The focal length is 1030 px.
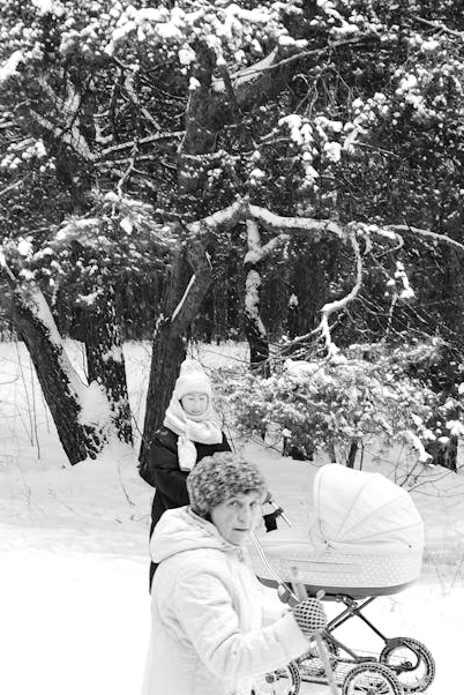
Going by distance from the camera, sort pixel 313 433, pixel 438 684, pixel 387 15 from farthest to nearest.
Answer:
pixel 387 15
pixel 313 433
pixel 438 684

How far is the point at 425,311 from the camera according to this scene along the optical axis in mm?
10042

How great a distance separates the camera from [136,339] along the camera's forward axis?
2423 cm

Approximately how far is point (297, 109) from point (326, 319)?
2.00m

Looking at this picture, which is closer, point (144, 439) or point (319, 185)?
point (319, 185)

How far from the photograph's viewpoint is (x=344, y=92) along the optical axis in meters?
10.1

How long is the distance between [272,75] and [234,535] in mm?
7885

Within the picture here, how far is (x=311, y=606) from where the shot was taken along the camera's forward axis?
14.5 feet

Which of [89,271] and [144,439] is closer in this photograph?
[89,271]

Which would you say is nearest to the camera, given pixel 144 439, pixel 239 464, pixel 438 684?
pixel 239 464

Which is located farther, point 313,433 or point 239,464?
point 313,433

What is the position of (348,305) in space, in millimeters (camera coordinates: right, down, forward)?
(1058, -378, 9481)

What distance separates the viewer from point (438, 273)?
1067 centimetres

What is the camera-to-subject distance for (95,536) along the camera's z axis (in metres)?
9.68

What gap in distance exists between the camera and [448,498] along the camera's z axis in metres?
12.2

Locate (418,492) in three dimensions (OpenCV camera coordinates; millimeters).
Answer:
(2287, 1777, 12545)

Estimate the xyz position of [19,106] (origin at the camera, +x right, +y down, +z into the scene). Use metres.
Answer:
(-2.04, -2.29, 10.06)

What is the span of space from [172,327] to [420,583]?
174 inches

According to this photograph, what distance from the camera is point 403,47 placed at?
9293 millimetres

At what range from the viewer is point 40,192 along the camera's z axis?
33.3ft

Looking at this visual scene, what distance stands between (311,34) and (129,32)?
2.45 metres

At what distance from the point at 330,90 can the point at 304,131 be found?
1.15 m

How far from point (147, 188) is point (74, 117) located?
1.35 meters
